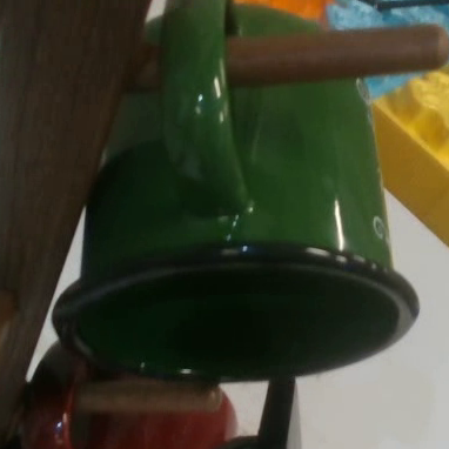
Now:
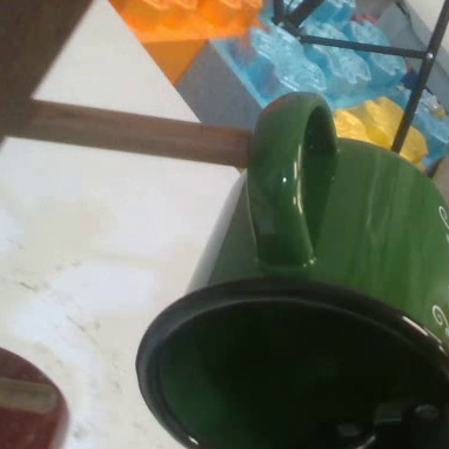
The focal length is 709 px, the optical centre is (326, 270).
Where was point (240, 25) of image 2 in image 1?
[316, 6]
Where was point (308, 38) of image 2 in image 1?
[385, 4]
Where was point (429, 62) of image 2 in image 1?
out of view
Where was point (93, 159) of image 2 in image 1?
hidden
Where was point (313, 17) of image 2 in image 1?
out of view
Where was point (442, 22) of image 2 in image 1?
out of view
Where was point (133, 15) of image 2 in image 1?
hidden
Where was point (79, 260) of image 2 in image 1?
hidden
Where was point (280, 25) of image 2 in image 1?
out of view
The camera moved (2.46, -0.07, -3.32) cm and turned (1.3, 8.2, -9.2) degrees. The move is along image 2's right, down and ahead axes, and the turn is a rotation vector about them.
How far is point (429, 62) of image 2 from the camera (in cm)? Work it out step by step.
Same point in image 1: out of view, so can't triangulate
Depth by eye ≈ 100.7 cm
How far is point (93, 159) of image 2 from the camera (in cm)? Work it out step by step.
Same point in image 1: hidden, so can't triangulate
Depth by eye ≈ 55.7 cm
